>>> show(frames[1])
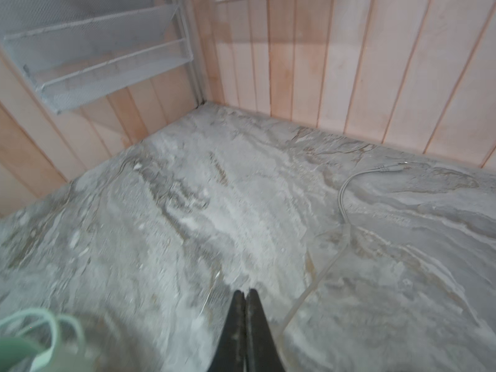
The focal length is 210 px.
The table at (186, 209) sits 34.9 cm from the camera.
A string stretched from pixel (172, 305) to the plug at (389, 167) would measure 37.7 cm.
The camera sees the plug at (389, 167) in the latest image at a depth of 35.1 cm.
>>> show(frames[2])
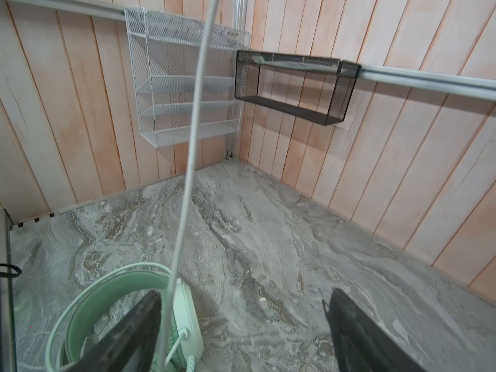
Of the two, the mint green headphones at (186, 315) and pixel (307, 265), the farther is pixel (307, 265).
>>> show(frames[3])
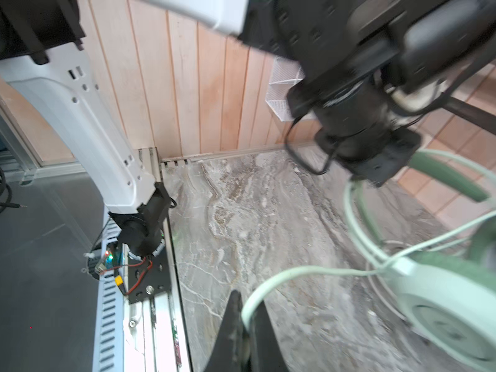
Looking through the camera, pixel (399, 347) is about 37.6 cm away.
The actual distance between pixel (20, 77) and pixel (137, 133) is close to 44.0 cm.
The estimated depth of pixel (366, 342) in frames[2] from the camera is 7.4 cm.
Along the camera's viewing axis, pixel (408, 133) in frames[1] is 39.3 cm out.
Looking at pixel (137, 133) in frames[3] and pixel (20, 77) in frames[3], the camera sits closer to pixel (20, 77) in frames[3].
